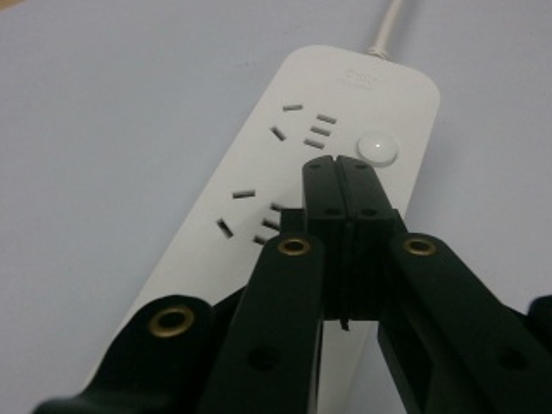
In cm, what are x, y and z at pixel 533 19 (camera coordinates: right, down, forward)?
(15.5, -11.3, 21.1)

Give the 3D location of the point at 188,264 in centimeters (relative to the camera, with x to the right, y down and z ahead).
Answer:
(-2.8, 1.9, 12.5)

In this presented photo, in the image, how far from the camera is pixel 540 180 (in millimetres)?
159

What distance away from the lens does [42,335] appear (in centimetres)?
14.7

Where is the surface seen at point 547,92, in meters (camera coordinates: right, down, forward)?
(0.142, -0.060, 0.183)

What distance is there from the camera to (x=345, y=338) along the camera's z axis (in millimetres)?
97

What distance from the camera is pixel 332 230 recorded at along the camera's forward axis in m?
0.08

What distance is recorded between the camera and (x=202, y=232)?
130 mm

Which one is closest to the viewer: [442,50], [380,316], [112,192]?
[380,316]

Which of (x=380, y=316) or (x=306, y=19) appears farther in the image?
(x=306, y=19)

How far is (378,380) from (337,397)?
0.146ft

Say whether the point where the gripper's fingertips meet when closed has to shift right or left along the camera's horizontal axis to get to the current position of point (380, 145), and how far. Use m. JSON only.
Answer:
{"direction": "right", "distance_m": 0.025}

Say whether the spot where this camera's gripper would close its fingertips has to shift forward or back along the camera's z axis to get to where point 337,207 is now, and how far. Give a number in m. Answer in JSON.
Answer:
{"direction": "back", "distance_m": 0.023}

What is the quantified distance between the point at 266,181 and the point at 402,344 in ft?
0.26

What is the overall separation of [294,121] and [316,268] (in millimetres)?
93

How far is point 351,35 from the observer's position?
0.22 m

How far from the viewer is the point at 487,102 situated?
183 mm

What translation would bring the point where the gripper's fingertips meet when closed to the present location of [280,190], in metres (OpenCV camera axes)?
(-0.013, -0.001, 0.028)

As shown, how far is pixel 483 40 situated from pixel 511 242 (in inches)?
5.02

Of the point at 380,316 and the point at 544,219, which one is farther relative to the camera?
the point at 544,219

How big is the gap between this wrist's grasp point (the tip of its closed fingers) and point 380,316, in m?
0.04

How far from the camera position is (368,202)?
0.281 feet

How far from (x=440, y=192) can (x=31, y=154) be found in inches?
7.68

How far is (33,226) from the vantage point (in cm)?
17.1

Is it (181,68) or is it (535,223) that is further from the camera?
(181,68)

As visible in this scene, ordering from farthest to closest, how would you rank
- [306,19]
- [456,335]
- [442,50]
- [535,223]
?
[306,19] > [442,50] > [535,223] > [456,335]

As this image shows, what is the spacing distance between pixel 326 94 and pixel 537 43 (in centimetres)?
14.4
